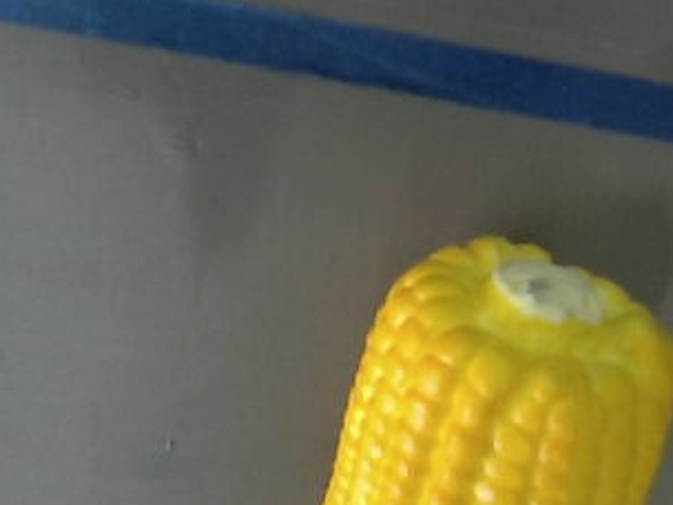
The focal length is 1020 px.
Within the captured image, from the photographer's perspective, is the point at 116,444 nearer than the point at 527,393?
No

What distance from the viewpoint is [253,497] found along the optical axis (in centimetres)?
21.2

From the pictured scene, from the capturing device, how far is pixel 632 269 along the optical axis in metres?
0.190

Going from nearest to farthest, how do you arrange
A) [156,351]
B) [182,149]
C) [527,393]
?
[527,393] → [182,149] → [156,351]

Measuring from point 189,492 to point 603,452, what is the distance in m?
0.093

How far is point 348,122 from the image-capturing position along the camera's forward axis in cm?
17.1

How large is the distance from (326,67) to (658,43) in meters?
0.054

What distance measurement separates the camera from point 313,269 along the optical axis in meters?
0.185

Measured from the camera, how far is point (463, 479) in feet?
0.508

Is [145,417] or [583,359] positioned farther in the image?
[145,417]

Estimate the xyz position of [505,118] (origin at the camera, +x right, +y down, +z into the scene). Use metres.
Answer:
(0.028, -0.022, 0.173)

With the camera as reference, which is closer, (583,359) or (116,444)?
(583,359)

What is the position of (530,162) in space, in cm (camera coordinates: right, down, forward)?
(3.3, -1.5, 17.7)

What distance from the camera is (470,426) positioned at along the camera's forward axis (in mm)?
152

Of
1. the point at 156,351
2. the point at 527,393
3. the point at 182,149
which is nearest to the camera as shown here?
the point at 527,393

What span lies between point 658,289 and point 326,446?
0.071 metres

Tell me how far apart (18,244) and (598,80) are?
103 mm

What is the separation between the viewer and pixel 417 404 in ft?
0.512

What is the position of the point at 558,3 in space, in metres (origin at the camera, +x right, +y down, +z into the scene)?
(0.035, -0.039, 0.163)

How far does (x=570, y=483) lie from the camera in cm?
15.2

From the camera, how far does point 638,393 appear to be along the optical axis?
156 mm
